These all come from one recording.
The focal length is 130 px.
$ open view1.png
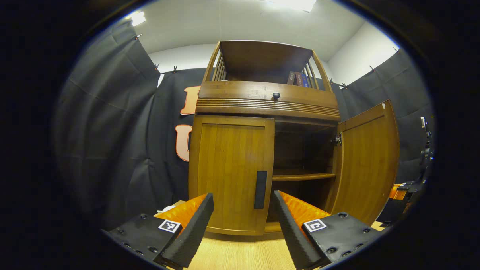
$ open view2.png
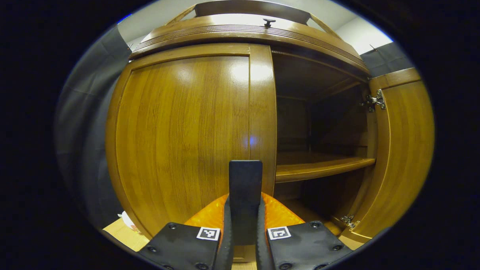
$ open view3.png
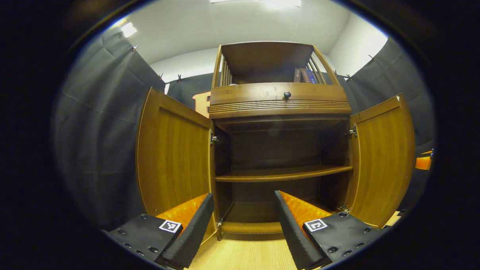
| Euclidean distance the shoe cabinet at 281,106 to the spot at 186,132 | 0.332 metres |
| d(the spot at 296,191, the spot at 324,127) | 0.495 metres |
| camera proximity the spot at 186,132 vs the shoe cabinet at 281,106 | the spot at 186,132 |
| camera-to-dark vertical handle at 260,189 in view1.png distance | 0.359 metres |
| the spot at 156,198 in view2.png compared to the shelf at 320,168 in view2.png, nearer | the spot at 156,198 in view2.png |
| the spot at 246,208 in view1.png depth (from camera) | 0.383 metres |
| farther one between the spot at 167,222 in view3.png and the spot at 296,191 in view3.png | the spot at 296,191 in view3.png |
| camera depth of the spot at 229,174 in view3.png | 0.519 metres |
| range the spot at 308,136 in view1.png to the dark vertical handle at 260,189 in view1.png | 0.549 metres |
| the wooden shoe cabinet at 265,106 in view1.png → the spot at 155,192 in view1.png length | 1.129 metres |
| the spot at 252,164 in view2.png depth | 0.116 metres |
